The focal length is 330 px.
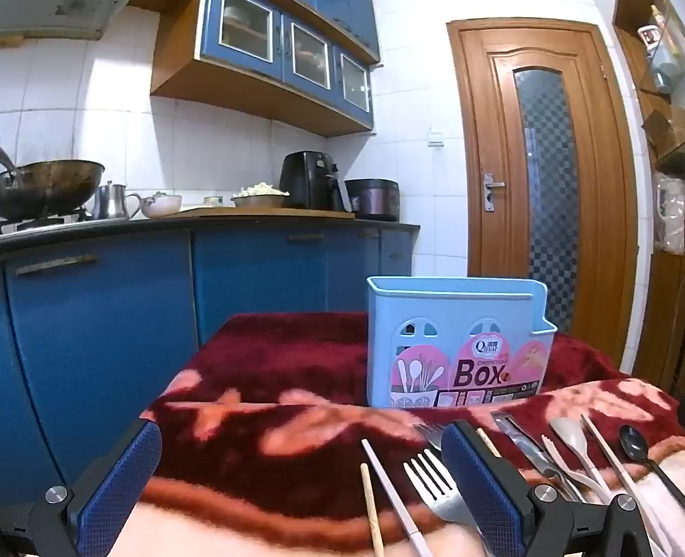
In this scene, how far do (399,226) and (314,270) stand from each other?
24.31 inches

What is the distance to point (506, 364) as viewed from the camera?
0.274m

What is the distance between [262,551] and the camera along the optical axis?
11.9cm

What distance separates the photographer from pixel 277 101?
4.080ft

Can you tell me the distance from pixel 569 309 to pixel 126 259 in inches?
65.64

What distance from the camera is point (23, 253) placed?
1.116ft

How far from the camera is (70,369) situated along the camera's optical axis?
410 mm

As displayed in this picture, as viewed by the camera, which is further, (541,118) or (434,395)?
(541,118)

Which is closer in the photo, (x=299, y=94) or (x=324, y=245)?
(x=324, y=245)

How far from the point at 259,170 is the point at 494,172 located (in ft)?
3.581

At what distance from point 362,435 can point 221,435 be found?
107mm

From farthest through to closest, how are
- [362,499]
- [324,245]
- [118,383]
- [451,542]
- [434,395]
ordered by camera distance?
[324,245]
[118,383]
[434,395]
[362,499]
[451,542]

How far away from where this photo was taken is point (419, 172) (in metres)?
1.619

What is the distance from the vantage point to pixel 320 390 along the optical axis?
327mm

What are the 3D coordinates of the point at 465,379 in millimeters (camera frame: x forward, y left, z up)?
(272, -111, -86)

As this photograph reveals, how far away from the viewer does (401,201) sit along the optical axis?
1.689 meters

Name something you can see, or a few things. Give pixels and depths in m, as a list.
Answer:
- fork (438, 486): 0.168 m
- white chopstick (406, 517): 0.142 m
- wooden chopstick (378, 544): 0.125 m

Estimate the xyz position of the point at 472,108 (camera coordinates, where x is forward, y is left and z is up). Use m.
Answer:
(1.418, -0.657, 0.855)
